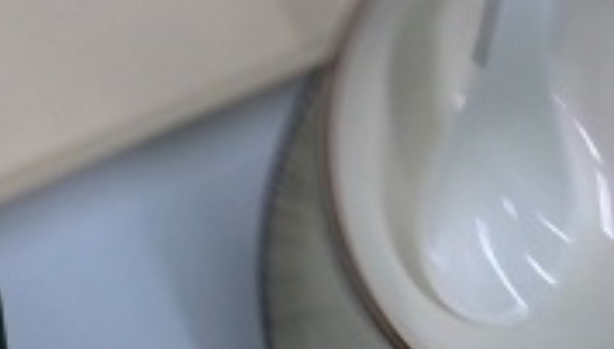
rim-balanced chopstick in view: no
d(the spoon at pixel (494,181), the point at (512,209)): 1 centimetre
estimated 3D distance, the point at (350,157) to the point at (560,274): 7 centimetres
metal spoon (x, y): not in frame
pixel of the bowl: (595,181)
